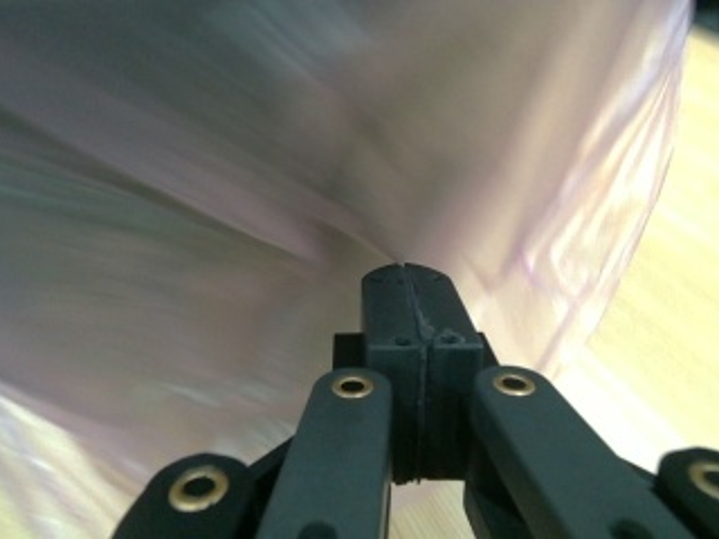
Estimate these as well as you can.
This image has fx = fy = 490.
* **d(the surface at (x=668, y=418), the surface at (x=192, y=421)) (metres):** 0.200
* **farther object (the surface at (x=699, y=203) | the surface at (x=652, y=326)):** surface at (x=699, y=203)
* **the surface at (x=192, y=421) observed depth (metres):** 0.190
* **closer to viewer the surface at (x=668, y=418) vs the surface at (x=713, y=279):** surface at (x=668, y=418)
